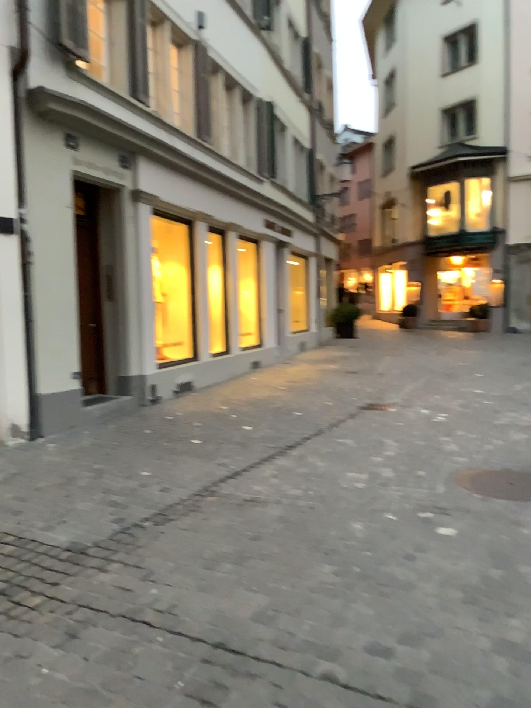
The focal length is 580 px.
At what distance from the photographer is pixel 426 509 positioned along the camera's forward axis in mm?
3533

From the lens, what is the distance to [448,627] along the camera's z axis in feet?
7.49

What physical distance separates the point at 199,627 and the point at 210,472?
2.20m

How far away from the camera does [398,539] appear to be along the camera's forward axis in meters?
3.11

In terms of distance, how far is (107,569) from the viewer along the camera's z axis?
2906mm

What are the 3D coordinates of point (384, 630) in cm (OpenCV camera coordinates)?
(47, 111, 228)

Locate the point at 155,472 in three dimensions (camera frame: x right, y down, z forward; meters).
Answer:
(-0.85, 0.99, 4.56)

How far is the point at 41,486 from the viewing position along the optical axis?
4258 millimetres

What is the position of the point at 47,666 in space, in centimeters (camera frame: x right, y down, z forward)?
(-79, 116, 212)

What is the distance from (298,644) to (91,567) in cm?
125

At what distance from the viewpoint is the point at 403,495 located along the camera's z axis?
379 centimetres

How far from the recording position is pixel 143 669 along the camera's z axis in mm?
2076

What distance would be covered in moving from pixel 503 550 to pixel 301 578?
1068mm

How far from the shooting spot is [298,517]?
3.49m

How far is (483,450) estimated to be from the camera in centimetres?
469
